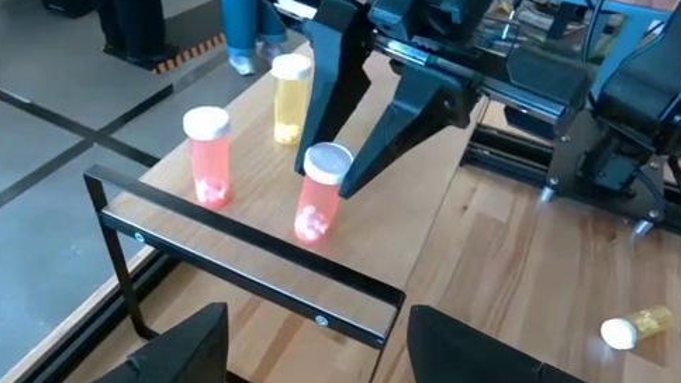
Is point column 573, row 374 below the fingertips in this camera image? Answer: yes
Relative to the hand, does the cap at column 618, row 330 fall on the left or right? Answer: right
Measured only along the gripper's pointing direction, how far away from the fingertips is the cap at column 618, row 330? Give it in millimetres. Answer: 262
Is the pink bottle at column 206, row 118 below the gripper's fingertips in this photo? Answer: no
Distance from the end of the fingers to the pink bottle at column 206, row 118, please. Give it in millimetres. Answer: 193
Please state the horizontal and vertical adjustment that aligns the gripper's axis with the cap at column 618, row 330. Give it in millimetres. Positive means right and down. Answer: [290, 154]
